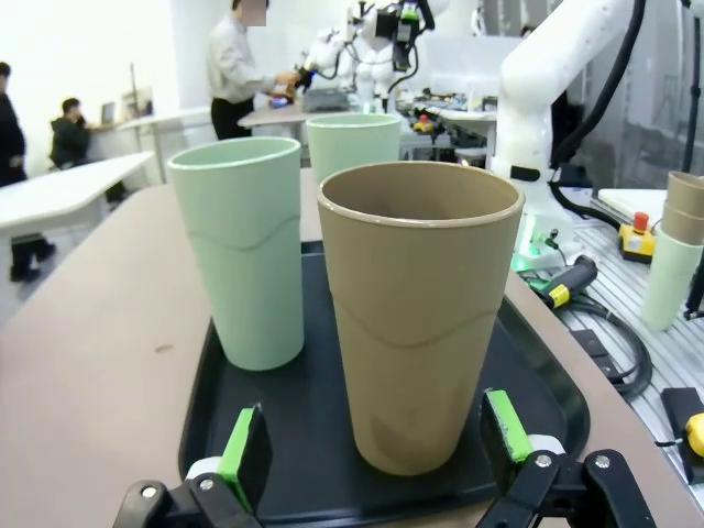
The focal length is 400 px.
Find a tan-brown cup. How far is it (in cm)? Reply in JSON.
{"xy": [424, 319], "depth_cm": 14.5}
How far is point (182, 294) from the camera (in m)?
0.401
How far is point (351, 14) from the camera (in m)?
0.679
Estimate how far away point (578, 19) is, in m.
0.505
